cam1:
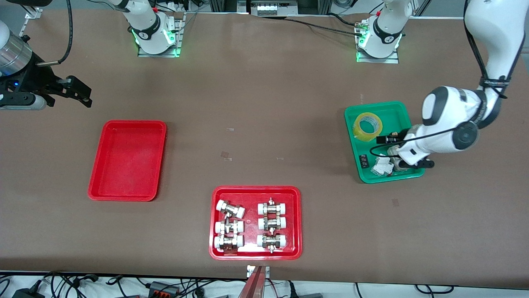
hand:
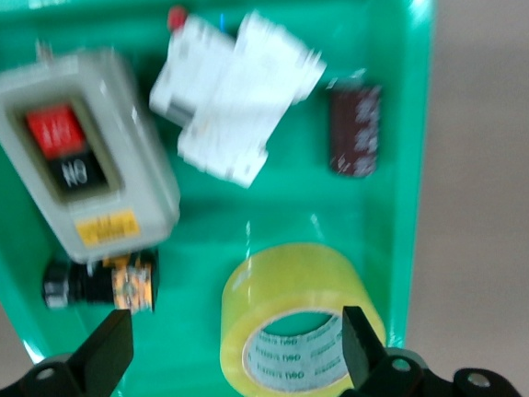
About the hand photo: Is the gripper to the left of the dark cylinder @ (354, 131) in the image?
yes
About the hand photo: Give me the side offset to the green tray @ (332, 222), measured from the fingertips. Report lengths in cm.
6.0 cm to the right
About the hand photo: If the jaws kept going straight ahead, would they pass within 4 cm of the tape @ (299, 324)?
no
